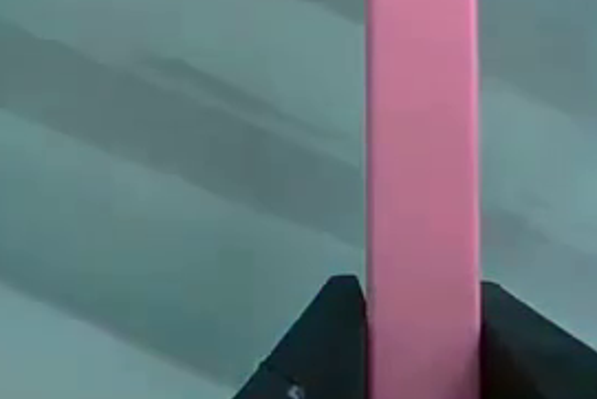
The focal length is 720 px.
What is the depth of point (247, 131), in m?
0.153
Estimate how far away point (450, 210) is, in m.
0.089
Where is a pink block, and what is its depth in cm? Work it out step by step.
Location: (426, 212)
Edge pixels: (368, 130), (476, 130)
Span in pixels = 476 − 368 = 108 px
Actual span ≈ 1.3 cm
Depth = focal length × actual span / span in pixels = 720 × 1.3 / 108 = 8.7 cm
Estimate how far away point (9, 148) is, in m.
0.148
